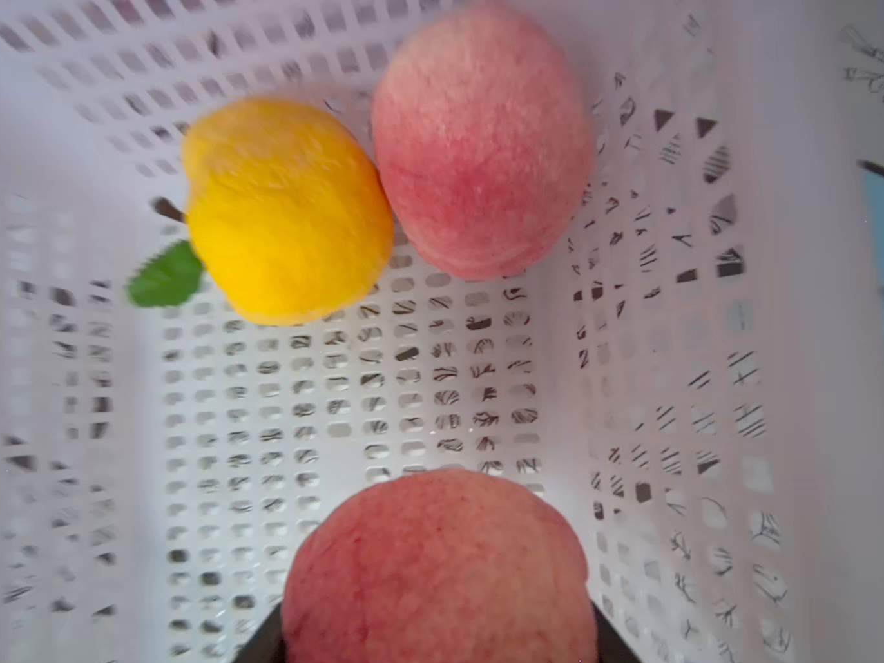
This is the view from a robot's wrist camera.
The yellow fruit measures 0.061 m across.
